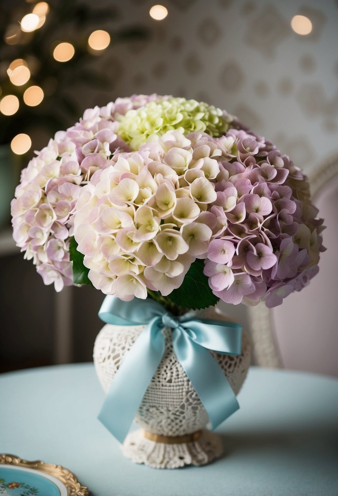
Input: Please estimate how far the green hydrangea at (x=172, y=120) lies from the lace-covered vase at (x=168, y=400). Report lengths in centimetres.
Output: Around 31.3 centimeters.
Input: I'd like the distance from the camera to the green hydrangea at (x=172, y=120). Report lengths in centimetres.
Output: Around 89.1 centimeters.
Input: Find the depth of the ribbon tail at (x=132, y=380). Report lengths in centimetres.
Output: Around 89.4 centimeters.
